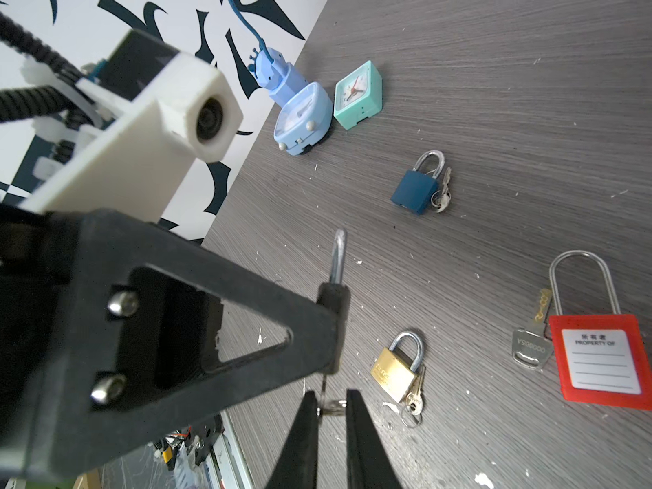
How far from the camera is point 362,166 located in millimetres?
351

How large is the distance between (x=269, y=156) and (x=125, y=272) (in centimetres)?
48.3

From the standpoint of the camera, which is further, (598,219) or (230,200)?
(230,200)

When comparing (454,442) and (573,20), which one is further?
(573,20)

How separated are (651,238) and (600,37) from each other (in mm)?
163

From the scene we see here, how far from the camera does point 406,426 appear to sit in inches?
8.68

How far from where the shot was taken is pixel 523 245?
0.679 ft

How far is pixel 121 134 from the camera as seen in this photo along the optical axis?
0.103 m

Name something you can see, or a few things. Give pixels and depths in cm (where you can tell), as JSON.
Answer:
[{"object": "key", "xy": [334, 408]}, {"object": "red padlock", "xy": [602, 360], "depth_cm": 14.7}, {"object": "blue padlock", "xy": [413, 190], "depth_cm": 27.4}]

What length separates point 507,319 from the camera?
0.651 ft

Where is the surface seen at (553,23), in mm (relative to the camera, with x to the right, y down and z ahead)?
(208, -188, 246)

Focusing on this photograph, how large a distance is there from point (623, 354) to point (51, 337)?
244 millimetres

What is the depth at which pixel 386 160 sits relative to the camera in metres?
0.327

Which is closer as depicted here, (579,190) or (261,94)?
(579,190)

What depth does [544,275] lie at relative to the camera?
0.192 m

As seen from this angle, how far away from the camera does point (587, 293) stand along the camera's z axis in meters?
0.174

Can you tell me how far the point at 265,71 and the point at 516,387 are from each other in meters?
0.494

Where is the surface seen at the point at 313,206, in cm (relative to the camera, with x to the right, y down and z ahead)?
(-1.8, -5.0, 39.2)
